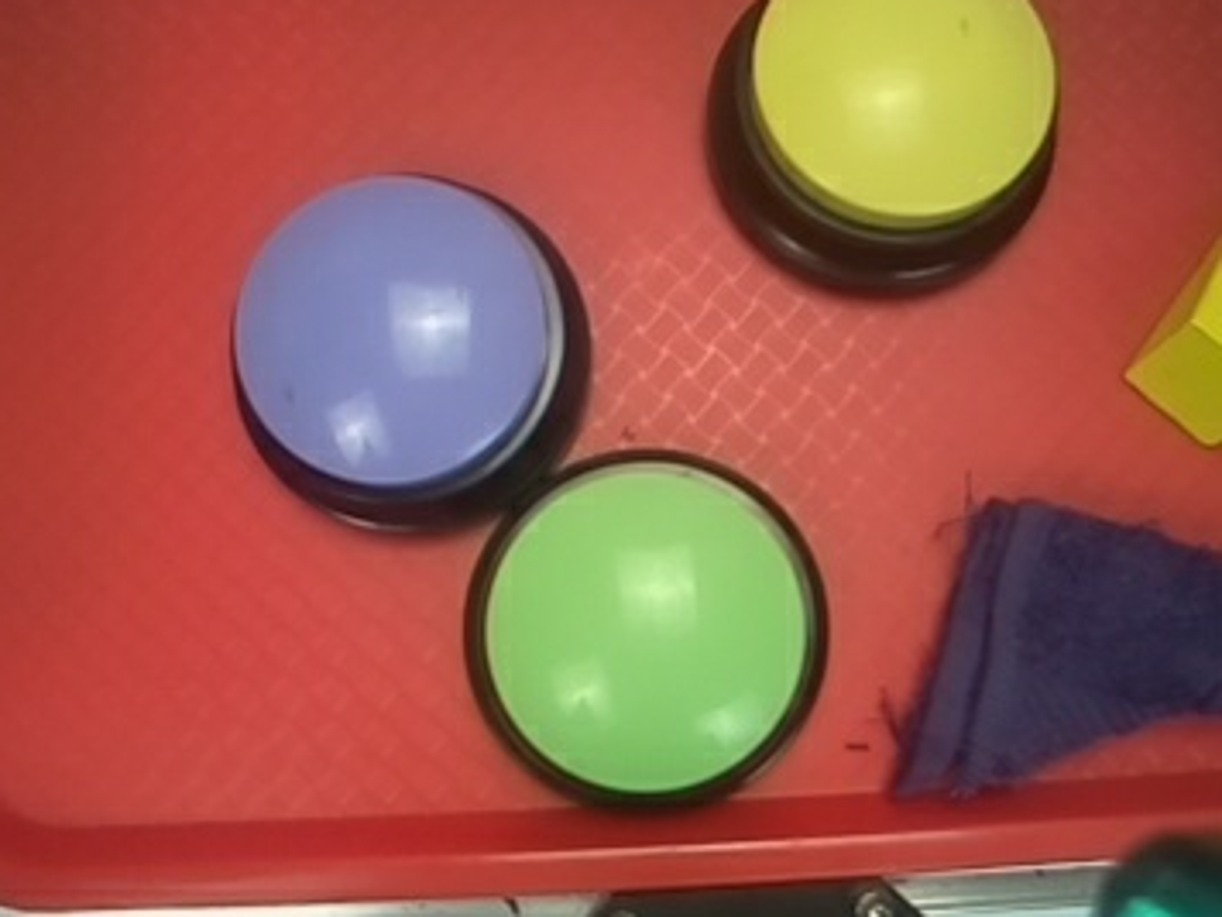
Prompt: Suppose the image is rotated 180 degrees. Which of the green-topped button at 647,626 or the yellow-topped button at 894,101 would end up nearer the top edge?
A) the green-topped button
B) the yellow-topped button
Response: A

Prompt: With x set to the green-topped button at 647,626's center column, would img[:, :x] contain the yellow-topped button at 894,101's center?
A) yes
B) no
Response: B

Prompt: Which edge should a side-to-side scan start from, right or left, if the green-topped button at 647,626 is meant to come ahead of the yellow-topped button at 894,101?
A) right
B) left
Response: B

